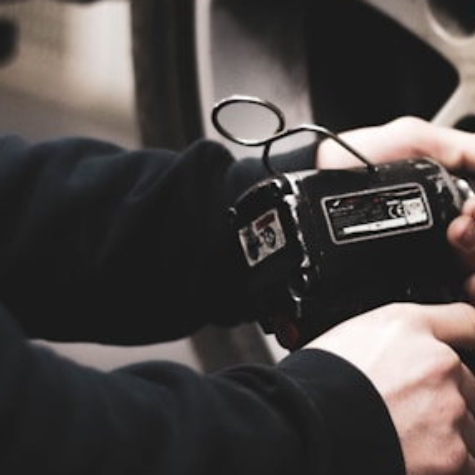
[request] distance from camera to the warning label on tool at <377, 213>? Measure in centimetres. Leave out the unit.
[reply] 102.5
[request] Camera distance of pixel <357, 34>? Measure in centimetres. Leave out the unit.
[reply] 134.2
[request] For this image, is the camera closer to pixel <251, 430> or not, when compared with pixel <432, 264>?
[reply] Yes
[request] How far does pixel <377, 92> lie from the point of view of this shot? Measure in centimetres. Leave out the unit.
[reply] 134.0
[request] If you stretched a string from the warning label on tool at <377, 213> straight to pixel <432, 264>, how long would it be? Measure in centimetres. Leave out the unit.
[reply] 3.8
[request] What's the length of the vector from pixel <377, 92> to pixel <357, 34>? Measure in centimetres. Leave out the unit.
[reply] 3.8
